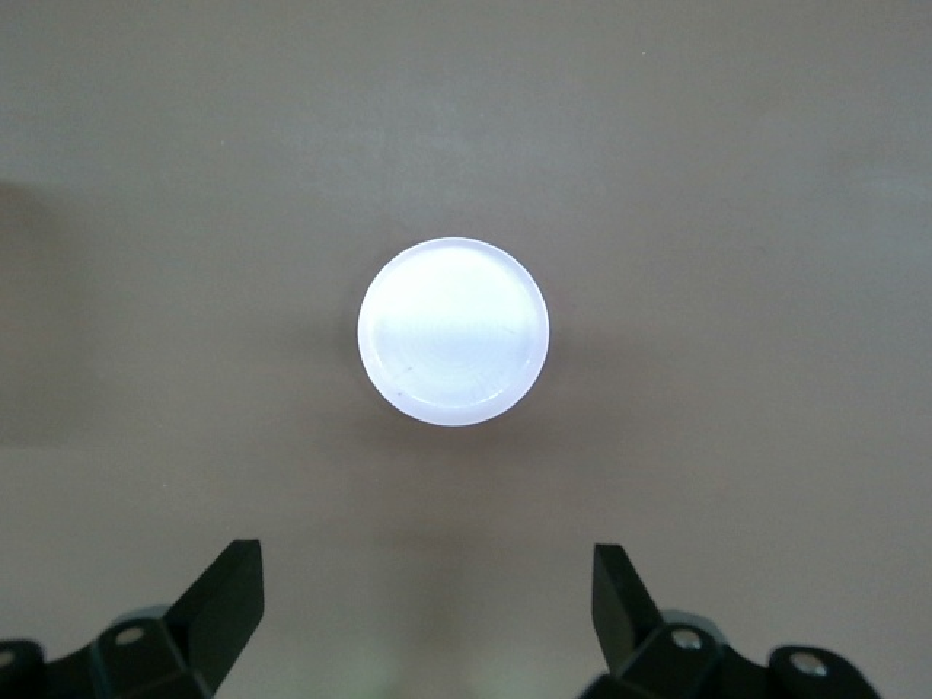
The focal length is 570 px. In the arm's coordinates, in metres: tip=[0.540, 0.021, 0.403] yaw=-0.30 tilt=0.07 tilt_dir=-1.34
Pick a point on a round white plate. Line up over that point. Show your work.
Round white plate: pixel (452, 331)
Going straight down, the gripper lands at: (440, 341)
Offset right in the image ≈ 0.012 m
Offset up in the image ≈ 0.010 m
Image right, in the arm's axes = (cos(yaw), sin(yaw)) = (cos(-0.30), sin(-0.30)) = (0.955, -0.296)
Image up, in the arm's axes = (-sin(yaw), cos(yaw)) = (0.296, 0.955)
Move = offset right × image right + offset up × image up = 0.012 × (0.955, -0.296) + 0.010 × (0.296, 0.955) = (0.014, 0.006) m
Target = tip + move = (0.540, 0.021) + (0.014, 0.006) = (0.554, 0.027) m
Length of the move = √(0.014² + 0.006²) = 0.015 m
Lined up already (within 0.02 m)? 0.015 < 0.02, so yes
